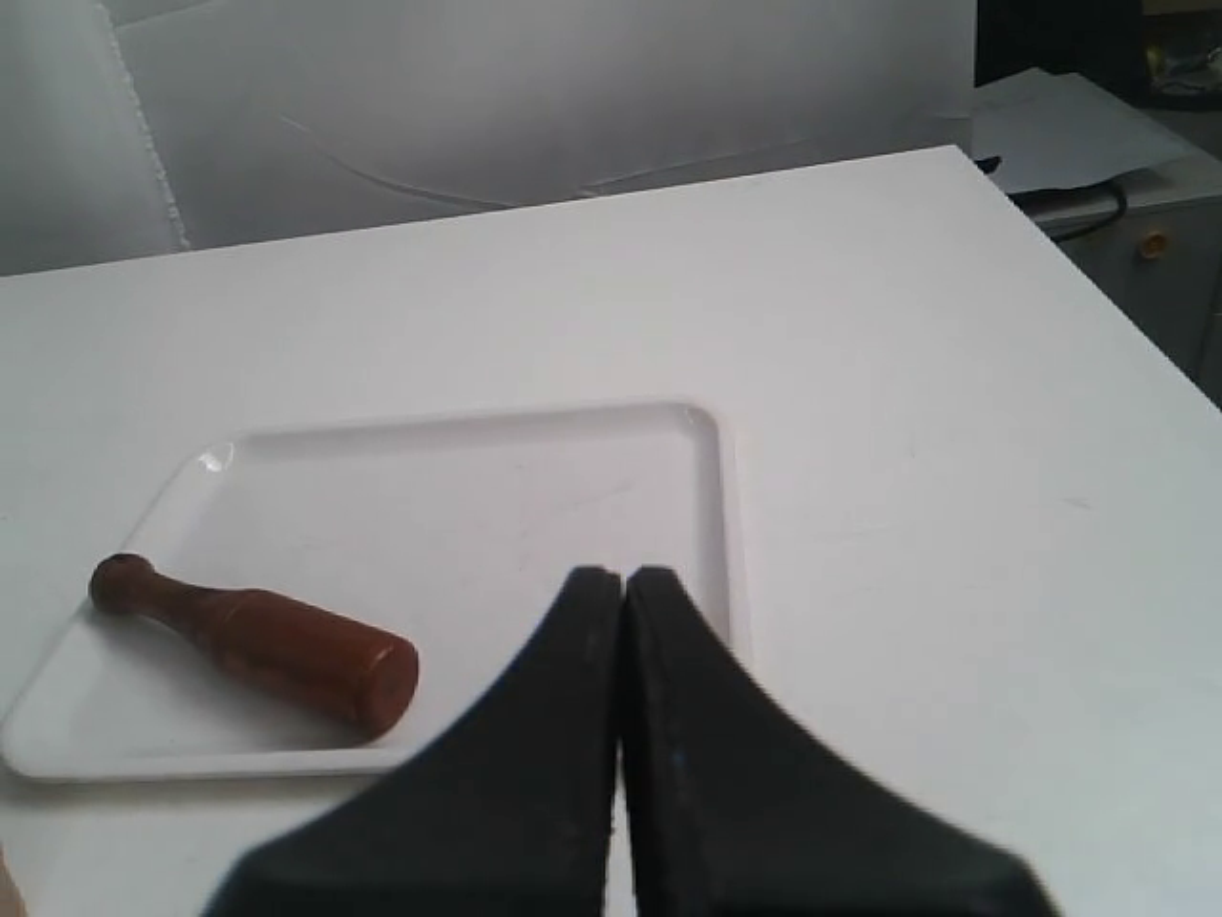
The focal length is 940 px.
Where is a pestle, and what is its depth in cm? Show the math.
Location: (258, 640)
Endpoints: (233, 679), (272, 592)
Span in pixels = sqrt((272 - 233)**2 + (679 - 592)**2) = 95 px
Real span ~ 3.1 cm
Depth = focal length * real span / span in pixels = 940 * 3.1 / 95 = 30.7 cm
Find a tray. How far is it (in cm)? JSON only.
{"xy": [476, 497], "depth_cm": 40.8}
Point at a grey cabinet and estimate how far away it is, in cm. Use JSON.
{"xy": [1163, 247], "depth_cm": 70.8}
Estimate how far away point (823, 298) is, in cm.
51.2
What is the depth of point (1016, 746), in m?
0.280
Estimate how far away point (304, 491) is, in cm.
42.7
